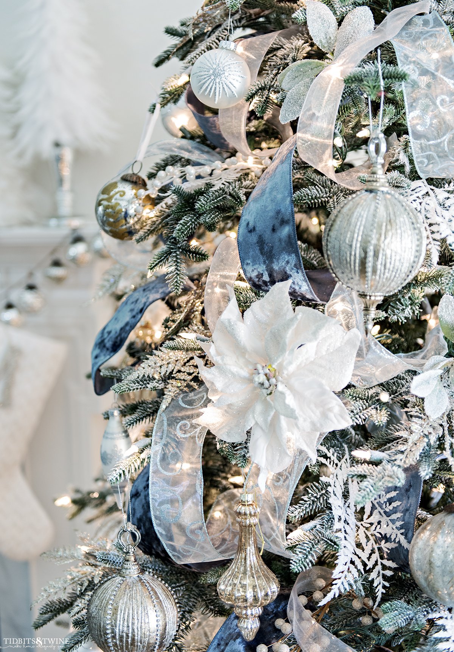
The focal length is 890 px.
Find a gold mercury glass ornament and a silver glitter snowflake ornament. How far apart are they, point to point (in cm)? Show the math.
Gold mercury glass ornament: at (373, 237), depth ≈ 90.6 cm
Silver glitter snowflake ornament: at (220, 77), depth ≈ 110.4 cm
Offset across the image ≈ 26.9 cm
Depth offset = 110.4 - 90.6 = 19.8 cm
Straight-line distance = sqrt(offset across the image^2 + depth offset^2) = sqrt(26.9^2 + 19.8^2) = 33.4 cm
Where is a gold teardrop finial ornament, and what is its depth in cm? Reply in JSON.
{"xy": [247, 572], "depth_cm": 106.2}
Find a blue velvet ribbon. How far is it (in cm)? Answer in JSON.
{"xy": [277, 236], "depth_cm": 100.5}
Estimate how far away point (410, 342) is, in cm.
126.6
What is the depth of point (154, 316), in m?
1.43
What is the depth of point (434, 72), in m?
1.02
